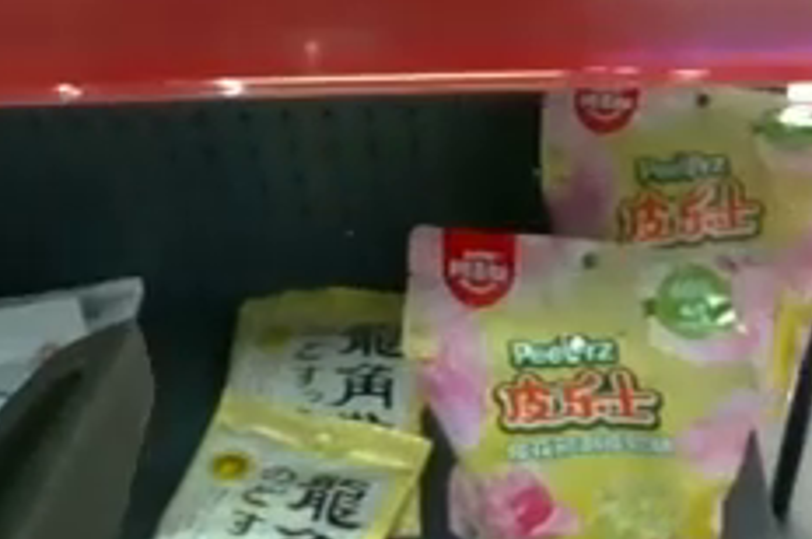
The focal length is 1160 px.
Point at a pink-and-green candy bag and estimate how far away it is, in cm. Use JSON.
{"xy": [589, 404], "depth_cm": 55.6}
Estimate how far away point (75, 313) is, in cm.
70.6
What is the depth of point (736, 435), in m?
0.562
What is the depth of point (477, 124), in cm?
68.3
